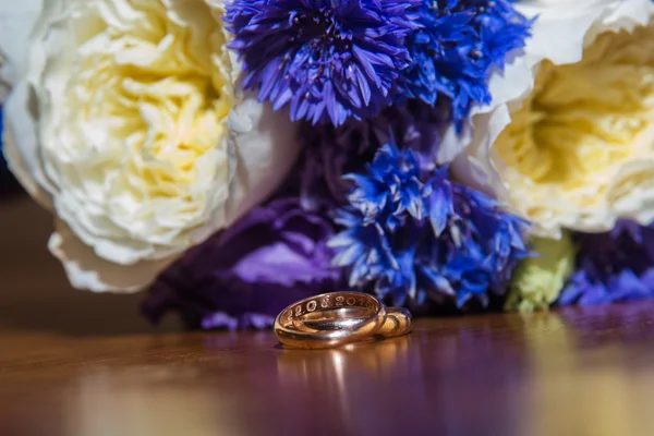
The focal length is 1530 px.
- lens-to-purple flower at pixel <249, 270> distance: 33.6 centimetres.
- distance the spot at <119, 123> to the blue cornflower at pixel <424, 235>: 7.4 centimetres.
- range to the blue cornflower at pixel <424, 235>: 32.7 centimetres.
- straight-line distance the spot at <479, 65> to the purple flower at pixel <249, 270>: 6.8 centimetres.
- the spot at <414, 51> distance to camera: 31.2 centimetres.
